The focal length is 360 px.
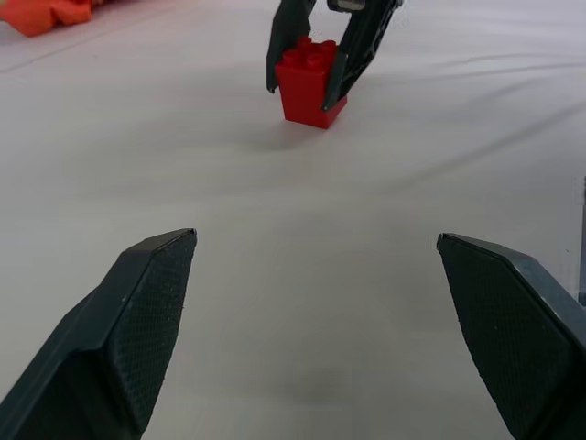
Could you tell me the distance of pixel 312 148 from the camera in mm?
215

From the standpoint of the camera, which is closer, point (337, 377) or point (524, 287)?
point (524, 287)

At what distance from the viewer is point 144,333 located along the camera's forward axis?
6.7 centimetres

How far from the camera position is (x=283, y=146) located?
218mm

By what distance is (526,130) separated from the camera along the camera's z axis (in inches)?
8.74

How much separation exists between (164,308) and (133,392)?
0.018 meters

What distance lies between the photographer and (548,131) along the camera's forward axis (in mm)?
221

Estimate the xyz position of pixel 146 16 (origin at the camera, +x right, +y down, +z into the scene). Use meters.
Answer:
(-0.174, -0.245, 0.424)

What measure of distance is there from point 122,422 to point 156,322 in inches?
0.71

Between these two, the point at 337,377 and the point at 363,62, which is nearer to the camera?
the point at 337,377

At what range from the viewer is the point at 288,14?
8.90 inches

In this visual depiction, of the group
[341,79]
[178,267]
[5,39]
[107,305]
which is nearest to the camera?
[107,305]

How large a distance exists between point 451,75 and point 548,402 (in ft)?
0.887

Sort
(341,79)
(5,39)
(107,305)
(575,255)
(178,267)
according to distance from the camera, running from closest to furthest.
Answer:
(107,305) → (178,267) → (575,255) → (341,79) → (5,39)

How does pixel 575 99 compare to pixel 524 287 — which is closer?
pixel 524 287

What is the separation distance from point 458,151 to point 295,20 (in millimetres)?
131

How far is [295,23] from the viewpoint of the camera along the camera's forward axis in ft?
0.754

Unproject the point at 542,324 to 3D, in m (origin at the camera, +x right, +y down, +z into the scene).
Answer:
(0.044, 0.018, 0.063)

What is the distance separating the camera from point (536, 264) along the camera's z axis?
7.2 cm

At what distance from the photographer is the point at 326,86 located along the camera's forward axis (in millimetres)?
218

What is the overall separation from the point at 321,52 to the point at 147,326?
7.75 inches

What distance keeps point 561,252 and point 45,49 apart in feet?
1.551

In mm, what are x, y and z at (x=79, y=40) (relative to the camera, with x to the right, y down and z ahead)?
(-231, -195, 384)
